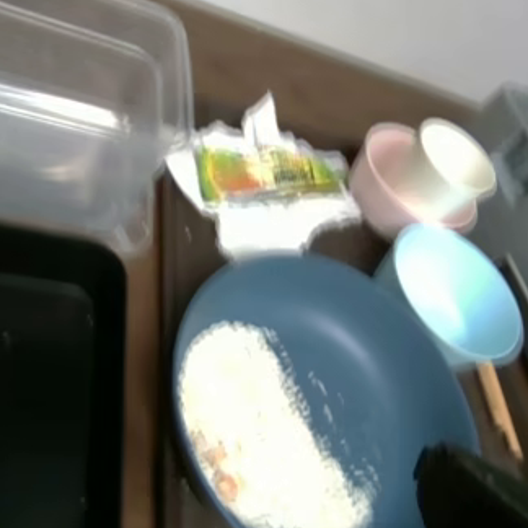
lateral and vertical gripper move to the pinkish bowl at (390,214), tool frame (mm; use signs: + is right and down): 166, 72
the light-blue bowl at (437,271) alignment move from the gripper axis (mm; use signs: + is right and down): 207, 116
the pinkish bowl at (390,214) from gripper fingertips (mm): 400
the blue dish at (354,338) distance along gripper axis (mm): 246
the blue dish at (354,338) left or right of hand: right
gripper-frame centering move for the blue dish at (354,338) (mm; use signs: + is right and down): 113, 126
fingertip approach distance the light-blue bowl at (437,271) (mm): 337
